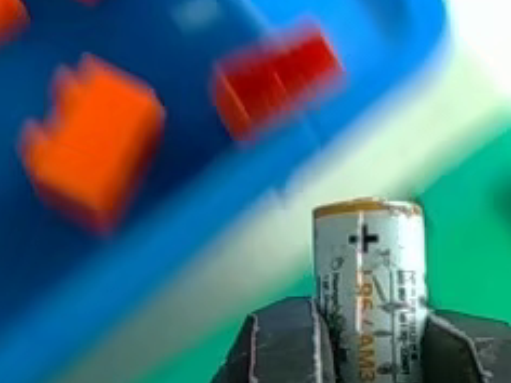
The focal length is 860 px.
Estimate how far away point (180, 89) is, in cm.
22.2
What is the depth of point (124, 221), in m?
0.214
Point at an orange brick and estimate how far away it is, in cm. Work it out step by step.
Pixel: (87, 161)
Opposite edges: (55, 206), (128, 76)
Size in the image = √((128 − 55)² + (206 − 76)²) = 149 px
Physical size ≈ 3.6 cm
Distance = focal length × physical size ÷ size in the image = 860 × 3.6 ÷ 149 = 20.8 cm
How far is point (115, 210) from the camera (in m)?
0.209
